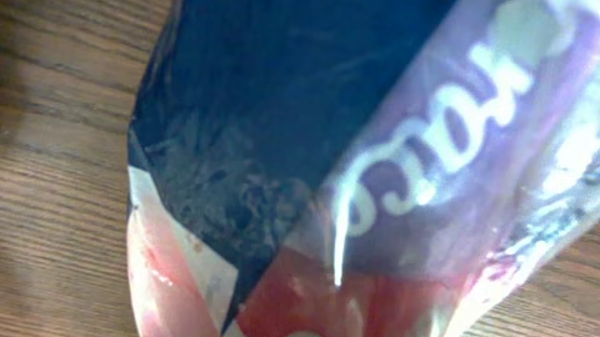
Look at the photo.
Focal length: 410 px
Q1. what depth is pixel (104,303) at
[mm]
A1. ~117 mm

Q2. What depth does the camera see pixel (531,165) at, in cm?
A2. ~12.1 cm

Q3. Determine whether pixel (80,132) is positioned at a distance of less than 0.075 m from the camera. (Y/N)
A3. N

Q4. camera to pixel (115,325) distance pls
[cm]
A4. ~12.0 cm

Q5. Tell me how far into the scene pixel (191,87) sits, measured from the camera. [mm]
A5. ~87 mm

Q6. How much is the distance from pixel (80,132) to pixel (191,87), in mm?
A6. ~34 mm

